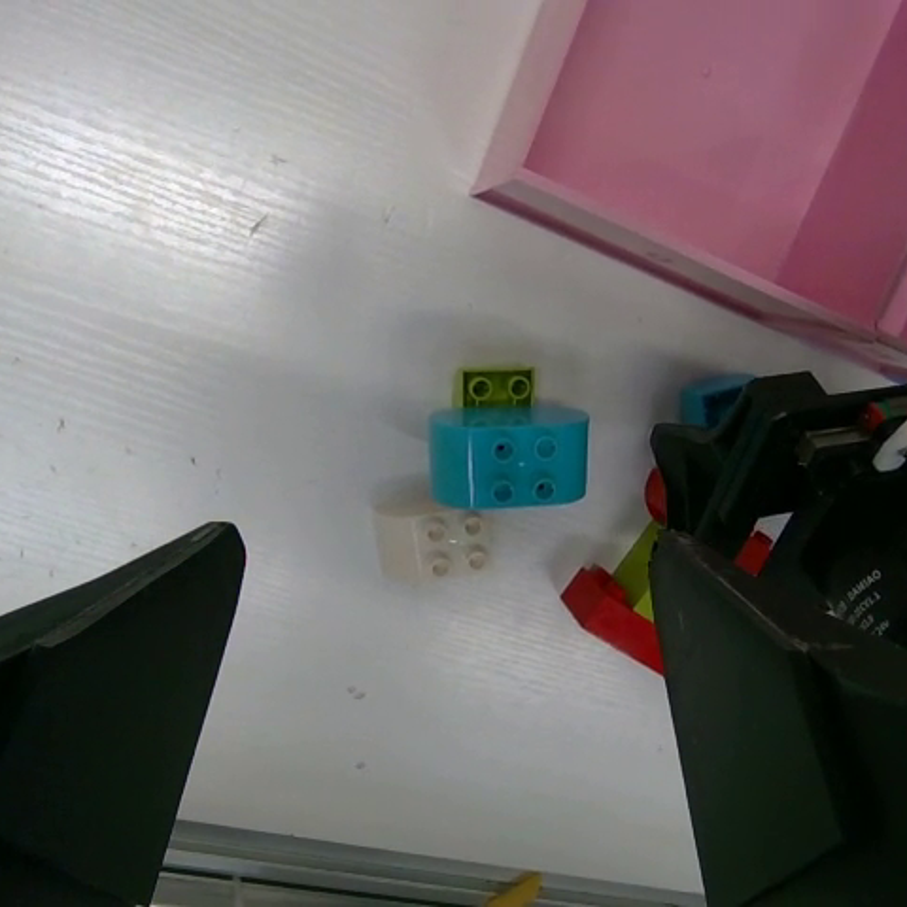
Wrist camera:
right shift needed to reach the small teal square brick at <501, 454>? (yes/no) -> yes
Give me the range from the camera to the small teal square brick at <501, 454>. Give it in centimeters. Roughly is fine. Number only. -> 27
